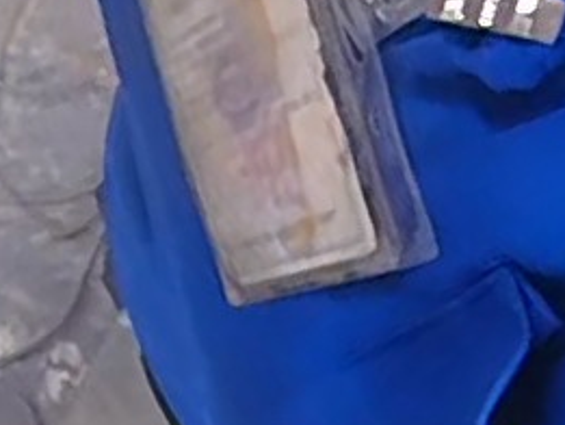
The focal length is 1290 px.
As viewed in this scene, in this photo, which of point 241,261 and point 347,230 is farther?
point 241,261

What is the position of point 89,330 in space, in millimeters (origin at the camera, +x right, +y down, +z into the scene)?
(-289, 177, 1937)

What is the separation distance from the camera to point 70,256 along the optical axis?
1969mm

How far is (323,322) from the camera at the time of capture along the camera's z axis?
298 mm

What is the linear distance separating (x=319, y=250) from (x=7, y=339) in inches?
66.90

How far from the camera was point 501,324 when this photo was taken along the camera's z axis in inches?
9.73

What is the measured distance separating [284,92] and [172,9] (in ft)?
0.15

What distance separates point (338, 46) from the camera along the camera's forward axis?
0.901 feet

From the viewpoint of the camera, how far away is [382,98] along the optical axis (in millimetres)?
268

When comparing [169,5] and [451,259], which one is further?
[169,5]

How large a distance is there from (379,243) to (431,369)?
1.18 inches

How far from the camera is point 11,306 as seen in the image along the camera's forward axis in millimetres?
1949

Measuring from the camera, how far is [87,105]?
2.01 metres

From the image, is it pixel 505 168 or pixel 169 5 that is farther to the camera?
pixel 169 5

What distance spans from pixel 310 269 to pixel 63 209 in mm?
1718

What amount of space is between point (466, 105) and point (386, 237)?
3.4 cm

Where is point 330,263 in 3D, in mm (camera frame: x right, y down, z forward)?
(11, 11, 292)

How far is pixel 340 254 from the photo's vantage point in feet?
0.95

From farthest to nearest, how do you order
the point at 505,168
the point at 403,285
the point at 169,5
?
1. the point at 169,5
2. the point at 403,285
3. the point at 505,168

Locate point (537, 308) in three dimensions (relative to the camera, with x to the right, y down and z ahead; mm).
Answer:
(48, 18, 244)

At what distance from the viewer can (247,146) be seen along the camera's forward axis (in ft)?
1.00

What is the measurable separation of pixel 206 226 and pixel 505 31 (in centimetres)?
11.9

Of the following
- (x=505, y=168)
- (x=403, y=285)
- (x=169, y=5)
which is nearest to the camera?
(x=505, y=168)
